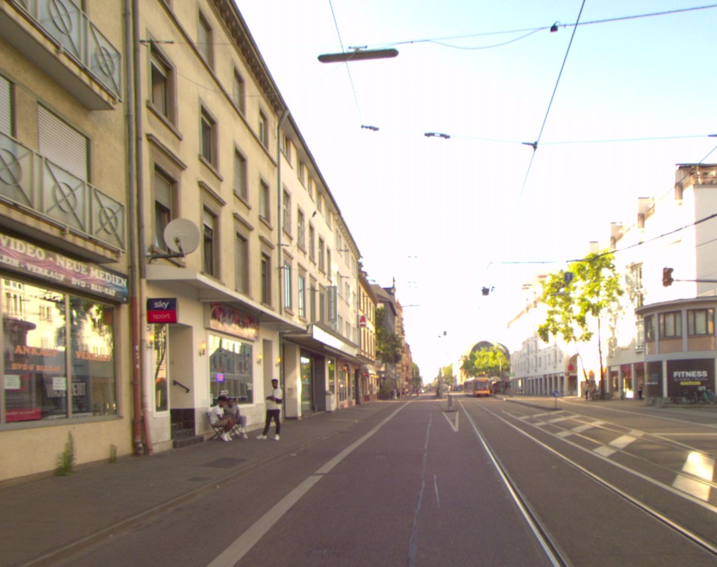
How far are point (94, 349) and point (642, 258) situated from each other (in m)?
43.7

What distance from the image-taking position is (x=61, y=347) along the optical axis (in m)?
9.76

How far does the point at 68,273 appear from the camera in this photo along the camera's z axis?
943cm

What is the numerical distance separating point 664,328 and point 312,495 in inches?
1153

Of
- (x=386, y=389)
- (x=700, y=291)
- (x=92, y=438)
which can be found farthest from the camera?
(x=386, y=389)

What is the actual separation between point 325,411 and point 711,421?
2115 centimetres

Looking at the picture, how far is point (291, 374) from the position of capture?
23.6 meters

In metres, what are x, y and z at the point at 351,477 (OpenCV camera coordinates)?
(-0.12, 3.67, 8.90)

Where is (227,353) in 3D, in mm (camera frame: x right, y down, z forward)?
(-4648, 2686, 18802)

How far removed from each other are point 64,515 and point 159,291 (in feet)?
21.6

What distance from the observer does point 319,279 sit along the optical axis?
97.2 feet

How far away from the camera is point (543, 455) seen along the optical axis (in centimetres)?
803

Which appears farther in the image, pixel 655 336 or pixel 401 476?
pixel 655 336

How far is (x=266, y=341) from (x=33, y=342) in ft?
35.8

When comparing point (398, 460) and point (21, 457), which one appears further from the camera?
point (398, 460)

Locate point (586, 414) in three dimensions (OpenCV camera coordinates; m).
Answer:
(8.00, 4.45, 15.68)

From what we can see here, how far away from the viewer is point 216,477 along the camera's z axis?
376 inches

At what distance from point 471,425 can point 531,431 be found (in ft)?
9.05

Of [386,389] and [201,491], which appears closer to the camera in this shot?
[201,491]

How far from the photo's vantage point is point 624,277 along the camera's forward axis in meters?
45.6

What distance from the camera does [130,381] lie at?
10.8 metres

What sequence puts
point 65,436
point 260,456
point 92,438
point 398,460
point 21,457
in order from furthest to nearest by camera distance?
point 260,456
point 398,460
point 92,438
point 65,436
point 21,457

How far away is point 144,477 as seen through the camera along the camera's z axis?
9098mm
